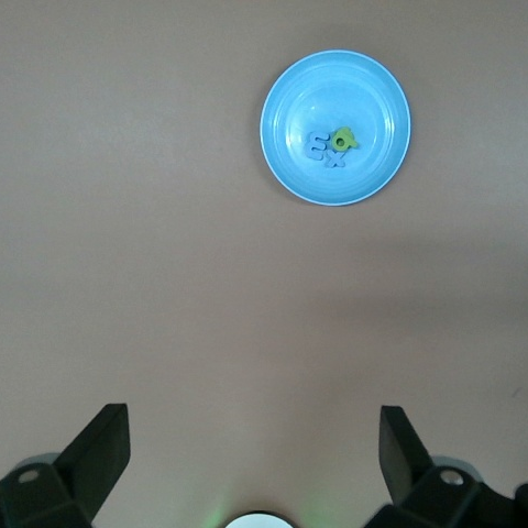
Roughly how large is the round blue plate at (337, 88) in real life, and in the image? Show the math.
Real span ≈ 19.9 cm
Opposite edges: (281, 182), (390, 73)
Span in the image = √((390 - 281)² + (182 - 73)²) = 154 px
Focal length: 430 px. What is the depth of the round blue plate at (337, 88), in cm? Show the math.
Distance from the camera = focal length × real span / span in the image = 430 × 19.9 / 154 = 55.6 cm
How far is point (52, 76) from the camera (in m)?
0.586
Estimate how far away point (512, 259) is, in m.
0.620
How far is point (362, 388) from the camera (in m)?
0.666
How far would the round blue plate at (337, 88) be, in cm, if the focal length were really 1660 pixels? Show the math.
Distance from the camera = focal length × real span / span in the image = 1660 × 19.9 / 154 = 214.5 cm
